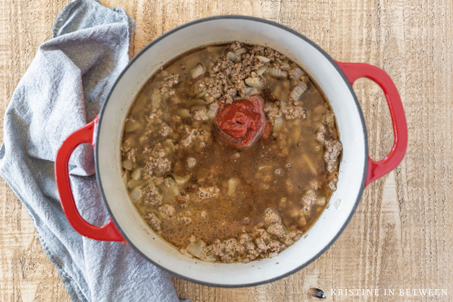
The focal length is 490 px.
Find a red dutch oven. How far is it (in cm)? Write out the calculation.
Position in the image: (313, 67)
Edge pixels: (60, 190), (403, 111)
Span in the image = √((403 − 60)² + (190 − 111)²) = 352 px
True span ≈ 35.9 cm
Depth = focal length × true span / span in the image = 490 × 35.9 / 352 = 50.0 cm
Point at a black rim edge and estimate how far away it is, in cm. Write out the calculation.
Position in the image: (146, 49)
Edge pixels: (194, 22), (266, 282)
Span in the image = √((266 − 194)² + (282 − 22)²) = 270 px
True span ≈ 25.7 cm
Depth = focal length × true span / span in the image = 490 × 25.7 / 270 = 46.6 cm
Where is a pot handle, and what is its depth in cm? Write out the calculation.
Position in the image: (67, 192)
Edge pixels: (67, 136), (91, 238)
Span in the image = √((91 − 67)² + (238 − 136)²) = 105 px
True span ≈ 9.7 cm
Depth = focal length × true span / span in the image = 490 × 9.7 / 105 = 45.3 cm
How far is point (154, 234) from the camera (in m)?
0.527
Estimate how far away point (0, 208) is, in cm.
56.0
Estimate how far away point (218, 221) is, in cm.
52.3
